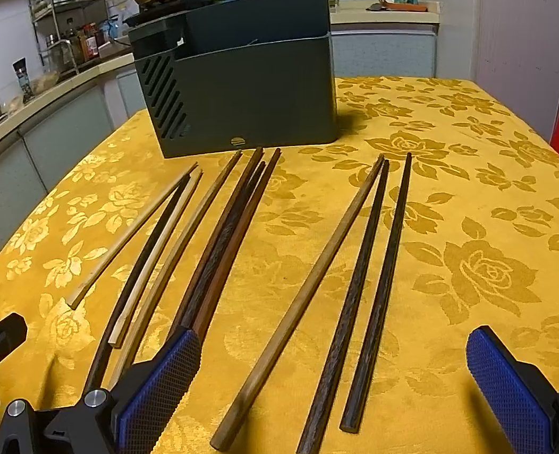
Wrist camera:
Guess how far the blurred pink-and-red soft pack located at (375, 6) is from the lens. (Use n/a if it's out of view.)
n/a
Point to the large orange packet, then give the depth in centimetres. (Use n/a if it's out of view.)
n/a
